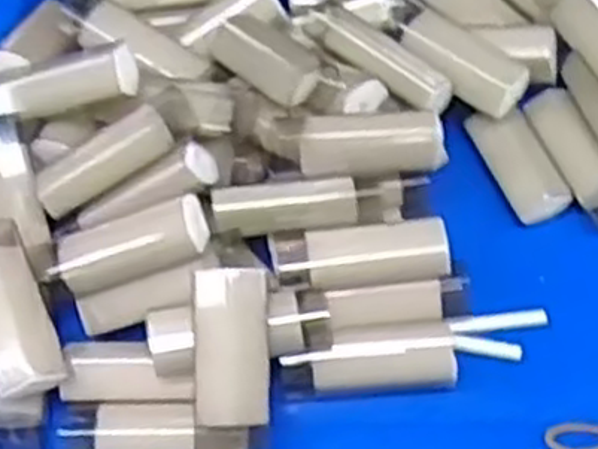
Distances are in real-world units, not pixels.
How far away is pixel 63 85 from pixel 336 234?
11.5 cm

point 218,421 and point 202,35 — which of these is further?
point 202,35

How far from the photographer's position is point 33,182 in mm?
374

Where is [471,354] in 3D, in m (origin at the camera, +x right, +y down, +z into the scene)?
(0.062, 0.046, 0.356)

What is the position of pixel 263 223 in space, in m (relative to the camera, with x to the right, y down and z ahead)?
(-0.012, 0.000, 0.362)

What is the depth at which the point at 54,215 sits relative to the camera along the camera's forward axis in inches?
14.59

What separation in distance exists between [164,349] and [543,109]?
0.588 feet

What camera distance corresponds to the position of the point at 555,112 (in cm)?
40.1

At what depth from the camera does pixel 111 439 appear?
0.334 meters

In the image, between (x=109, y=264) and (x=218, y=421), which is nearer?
(x=218, y=421)

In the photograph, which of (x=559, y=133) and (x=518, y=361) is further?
(x=559, y=133)

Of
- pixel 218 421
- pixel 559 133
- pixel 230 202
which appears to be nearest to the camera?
pixel 218 421

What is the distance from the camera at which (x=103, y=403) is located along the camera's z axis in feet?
1.130

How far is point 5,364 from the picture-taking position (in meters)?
0.334

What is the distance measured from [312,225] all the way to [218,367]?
69 mm

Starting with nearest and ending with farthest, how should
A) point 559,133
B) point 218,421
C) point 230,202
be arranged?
point 218,421
point 230,202
point 559,133

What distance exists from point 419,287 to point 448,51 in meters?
0.094

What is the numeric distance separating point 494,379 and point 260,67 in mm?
141

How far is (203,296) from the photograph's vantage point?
32.2 cm

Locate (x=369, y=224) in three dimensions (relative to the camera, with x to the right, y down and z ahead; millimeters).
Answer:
(25, 0, 362)

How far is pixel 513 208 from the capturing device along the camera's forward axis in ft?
1.261

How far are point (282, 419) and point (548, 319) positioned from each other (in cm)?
10.5

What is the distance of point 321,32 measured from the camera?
401 mm
